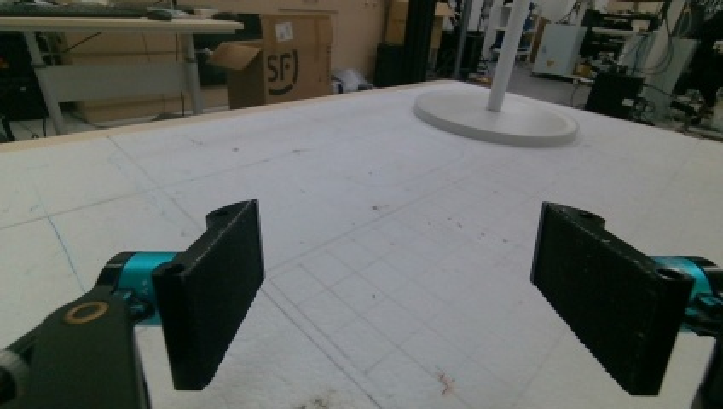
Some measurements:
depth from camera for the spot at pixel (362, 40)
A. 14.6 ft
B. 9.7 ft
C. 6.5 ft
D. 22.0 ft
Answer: B.
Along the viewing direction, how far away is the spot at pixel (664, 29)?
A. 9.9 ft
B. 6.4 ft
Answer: A.
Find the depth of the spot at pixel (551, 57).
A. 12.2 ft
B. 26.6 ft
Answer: A.
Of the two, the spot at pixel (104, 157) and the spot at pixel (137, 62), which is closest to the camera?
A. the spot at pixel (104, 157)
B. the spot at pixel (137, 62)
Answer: A.
